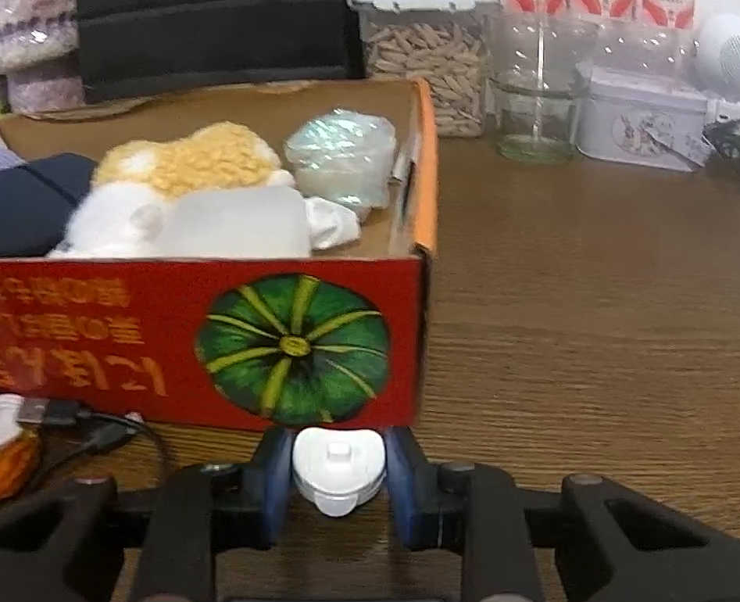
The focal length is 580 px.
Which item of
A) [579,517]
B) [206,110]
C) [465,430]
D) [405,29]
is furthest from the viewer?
[405,29]

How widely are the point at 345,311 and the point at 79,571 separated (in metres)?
0.109

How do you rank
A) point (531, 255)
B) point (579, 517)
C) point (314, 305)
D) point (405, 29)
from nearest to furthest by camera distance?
point (579, 517) < point (314, 305) < point (531, 255) < point (405, 29)

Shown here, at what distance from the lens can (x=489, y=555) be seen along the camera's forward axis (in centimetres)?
6.9

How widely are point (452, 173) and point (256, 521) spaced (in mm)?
348

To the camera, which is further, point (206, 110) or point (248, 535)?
point (206, 110)

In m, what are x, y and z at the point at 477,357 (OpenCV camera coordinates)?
(0.043, 0.023, 0.233)

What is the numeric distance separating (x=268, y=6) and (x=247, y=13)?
0.020 metres

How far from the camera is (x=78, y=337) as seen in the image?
0.583 feet

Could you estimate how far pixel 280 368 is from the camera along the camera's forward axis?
17.7 cm

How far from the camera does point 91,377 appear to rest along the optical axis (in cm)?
18.9

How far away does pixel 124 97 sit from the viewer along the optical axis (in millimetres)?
480

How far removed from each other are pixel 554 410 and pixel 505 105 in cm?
29.0

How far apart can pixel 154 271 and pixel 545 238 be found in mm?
226

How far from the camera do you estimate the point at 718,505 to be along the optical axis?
0.161 m

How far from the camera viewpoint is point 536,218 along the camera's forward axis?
34.0 cm

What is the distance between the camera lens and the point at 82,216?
25.2 centimetres

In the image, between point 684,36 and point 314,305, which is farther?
point 684,36

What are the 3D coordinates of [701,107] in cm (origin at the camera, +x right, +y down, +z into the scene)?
(26.5, -15.2, 39.0)

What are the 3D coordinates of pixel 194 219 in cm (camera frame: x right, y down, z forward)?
(-7.4, -3.5, 23.9)

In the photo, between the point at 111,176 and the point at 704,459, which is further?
the point at 111,176

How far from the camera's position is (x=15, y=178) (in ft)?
0.892

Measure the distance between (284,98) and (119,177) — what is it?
0.128 metres
